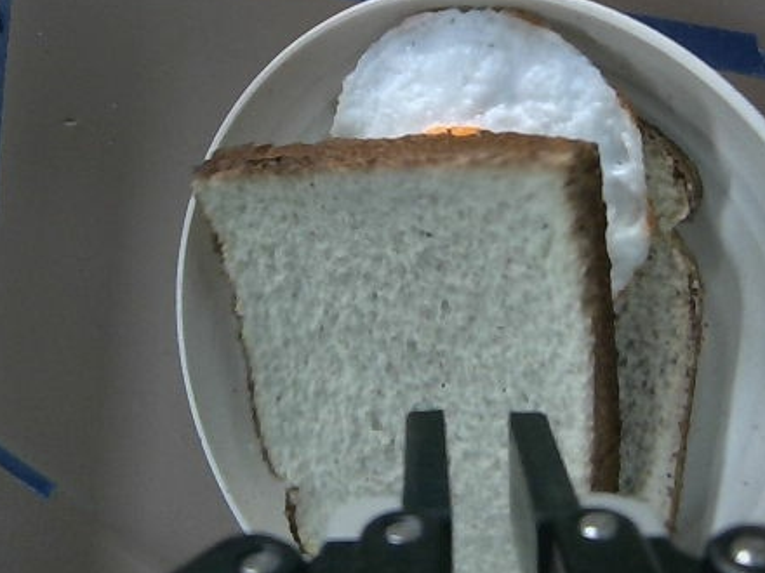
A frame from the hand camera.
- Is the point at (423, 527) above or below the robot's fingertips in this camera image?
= below
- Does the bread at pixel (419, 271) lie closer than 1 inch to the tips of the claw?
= no
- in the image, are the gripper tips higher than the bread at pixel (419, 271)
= no
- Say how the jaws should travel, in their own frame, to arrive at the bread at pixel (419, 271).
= left by 10 mm, up by 30 mm, forward by 38 mm
